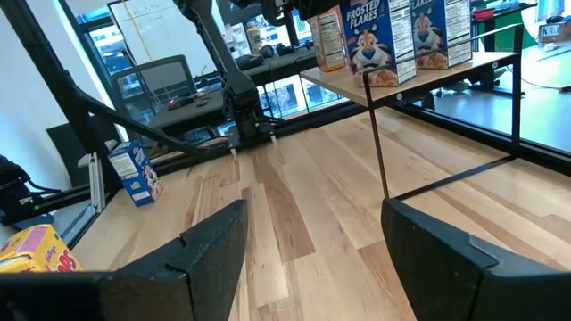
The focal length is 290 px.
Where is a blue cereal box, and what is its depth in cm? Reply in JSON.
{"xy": [129, 160], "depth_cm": 56.2}
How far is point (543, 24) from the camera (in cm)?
376.3
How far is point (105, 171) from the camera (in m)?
0.71
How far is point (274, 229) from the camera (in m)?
0.41
